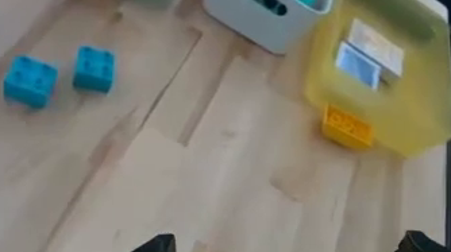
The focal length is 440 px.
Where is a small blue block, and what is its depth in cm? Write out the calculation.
Position in the image: (30, 80)
Edges: (21, 103), (38, 60)
Apparent size = √((38 - 21)² + (103 - 60)²) = 46 px
Actual size ≈ 3.8 cm
Depth = focal length × actual size / apparent size = 440 × 3.8 / 46 = 36.3 cm
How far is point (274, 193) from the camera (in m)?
0.43
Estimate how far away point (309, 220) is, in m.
0.44
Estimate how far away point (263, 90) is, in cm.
49.8
